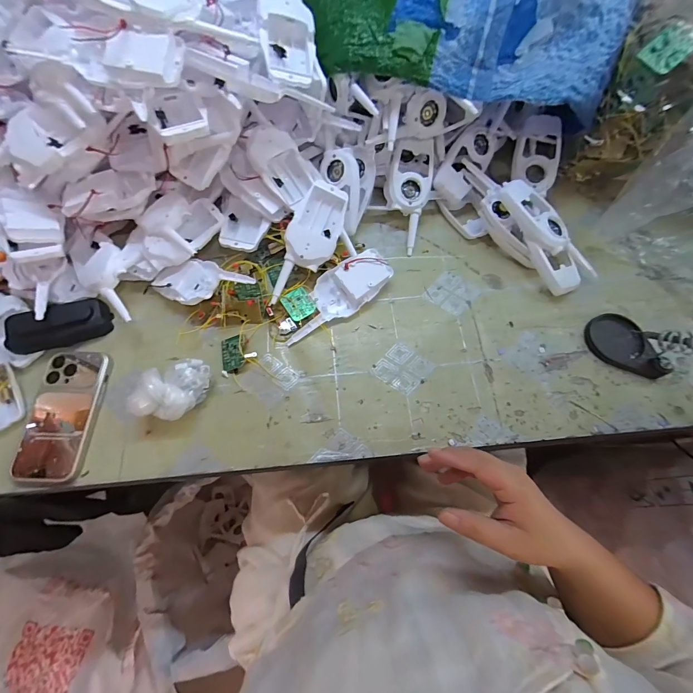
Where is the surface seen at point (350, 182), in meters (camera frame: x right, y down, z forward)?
(0.006, -0.220, 0.438)

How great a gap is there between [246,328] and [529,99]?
0.432 metres

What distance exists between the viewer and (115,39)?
0.309 m

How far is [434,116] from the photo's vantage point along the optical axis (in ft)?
1.407

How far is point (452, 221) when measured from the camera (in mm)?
477

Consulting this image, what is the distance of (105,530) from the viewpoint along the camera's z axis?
2.816 feet

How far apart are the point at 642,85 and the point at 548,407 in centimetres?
40.2

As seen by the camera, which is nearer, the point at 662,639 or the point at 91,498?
the point at 662,639

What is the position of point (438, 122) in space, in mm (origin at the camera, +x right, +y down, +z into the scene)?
(122, -297, 434)

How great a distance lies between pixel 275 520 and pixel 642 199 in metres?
0.608

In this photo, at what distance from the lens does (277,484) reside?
19.19 inches

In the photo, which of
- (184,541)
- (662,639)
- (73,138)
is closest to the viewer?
(662,639)

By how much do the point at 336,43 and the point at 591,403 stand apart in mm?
514

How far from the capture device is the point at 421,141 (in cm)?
45.8

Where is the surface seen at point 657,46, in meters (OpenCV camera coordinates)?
(0.350, -0.338, 0.368)

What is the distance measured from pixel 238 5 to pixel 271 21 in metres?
0.100

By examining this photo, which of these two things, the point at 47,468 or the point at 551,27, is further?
the point at 47,468

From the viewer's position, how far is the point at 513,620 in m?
0.241

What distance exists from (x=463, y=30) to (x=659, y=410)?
48.4cm

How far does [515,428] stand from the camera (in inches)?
14.70

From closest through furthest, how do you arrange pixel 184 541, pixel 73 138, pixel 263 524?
pixel 73 138
pixel 263 524
pixel 184 541

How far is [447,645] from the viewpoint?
0.749 feet

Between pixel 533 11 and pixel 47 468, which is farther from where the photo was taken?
pixel 47 468
